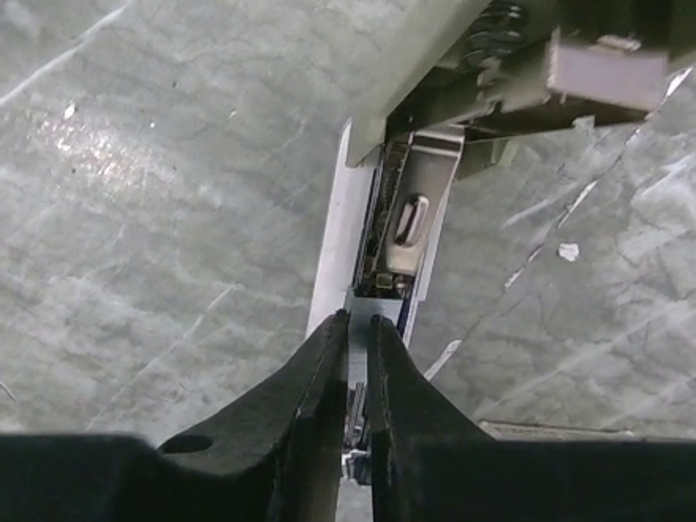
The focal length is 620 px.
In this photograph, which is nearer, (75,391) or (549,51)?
(549,51)

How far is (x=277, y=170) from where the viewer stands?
0.168 m

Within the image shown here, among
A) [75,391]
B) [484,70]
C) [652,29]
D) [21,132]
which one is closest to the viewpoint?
[652,29]

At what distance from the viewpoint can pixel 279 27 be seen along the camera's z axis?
0.513 feet

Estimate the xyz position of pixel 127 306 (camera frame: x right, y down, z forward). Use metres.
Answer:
(-0.061, 0.012, 0.176)

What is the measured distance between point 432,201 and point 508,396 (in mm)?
94

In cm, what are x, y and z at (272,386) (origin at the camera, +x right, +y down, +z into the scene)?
(-1.2, 2.0, 10.0)

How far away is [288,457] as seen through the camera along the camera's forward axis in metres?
0.083

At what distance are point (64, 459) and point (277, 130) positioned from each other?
13.6 centimetres

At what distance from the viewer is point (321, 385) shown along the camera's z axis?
10.9 cm

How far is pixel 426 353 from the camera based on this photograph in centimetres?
19.0

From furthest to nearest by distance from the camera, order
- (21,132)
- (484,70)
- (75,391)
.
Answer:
(75,391) > (21,132) > (484,70)

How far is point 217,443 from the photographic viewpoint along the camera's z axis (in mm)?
76

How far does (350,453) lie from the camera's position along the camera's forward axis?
168 millimetres

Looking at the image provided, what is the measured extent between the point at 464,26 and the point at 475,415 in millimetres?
51

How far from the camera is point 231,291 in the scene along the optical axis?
6.99 inches

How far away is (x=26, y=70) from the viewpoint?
0.154m

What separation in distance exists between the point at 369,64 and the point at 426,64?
8.3cm

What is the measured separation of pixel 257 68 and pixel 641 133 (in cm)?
11.0

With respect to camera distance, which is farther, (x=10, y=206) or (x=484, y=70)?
(x=10, y=206)

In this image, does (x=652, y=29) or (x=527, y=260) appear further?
(x=527, y=260)

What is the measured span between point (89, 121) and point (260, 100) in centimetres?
4.3

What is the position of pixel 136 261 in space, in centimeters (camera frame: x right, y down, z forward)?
(-5.7, 0.0, 17.2)
